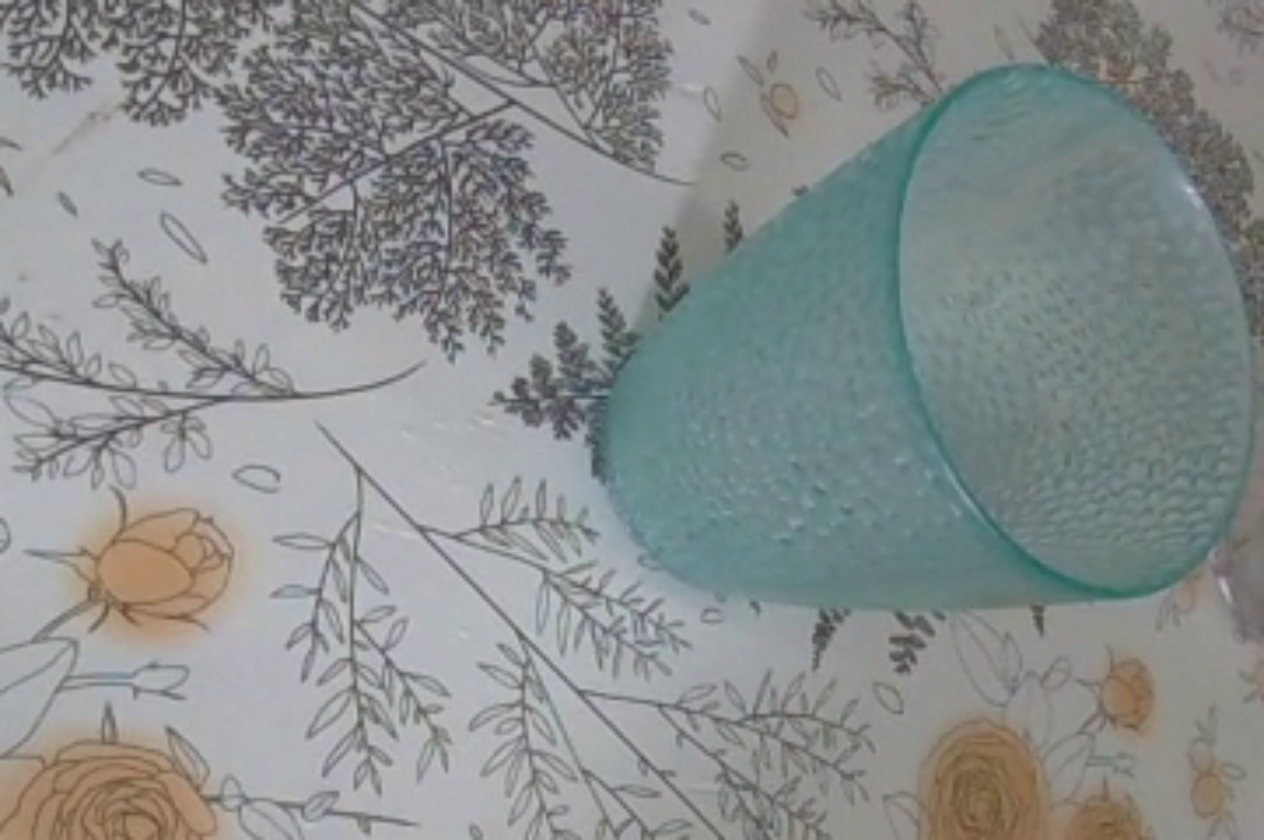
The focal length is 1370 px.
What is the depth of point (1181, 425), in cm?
22.4
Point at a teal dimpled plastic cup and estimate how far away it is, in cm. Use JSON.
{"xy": [961, 386], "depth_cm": 25.8}
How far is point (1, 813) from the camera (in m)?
0.19
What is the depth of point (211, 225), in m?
0.21
